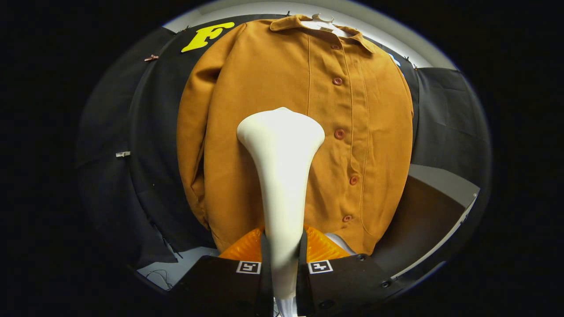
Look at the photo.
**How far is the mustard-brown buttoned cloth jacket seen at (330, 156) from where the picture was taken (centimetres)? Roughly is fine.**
Around 19 cm.

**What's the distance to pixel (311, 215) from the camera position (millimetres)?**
About 199 mm.

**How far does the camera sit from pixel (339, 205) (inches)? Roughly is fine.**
Its depth is about 8 in.

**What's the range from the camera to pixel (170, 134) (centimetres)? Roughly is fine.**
Close to 47 cm.

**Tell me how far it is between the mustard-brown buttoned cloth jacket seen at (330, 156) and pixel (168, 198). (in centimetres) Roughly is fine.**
81 cm

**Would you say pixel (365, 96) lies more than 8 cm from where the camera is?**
Yep.

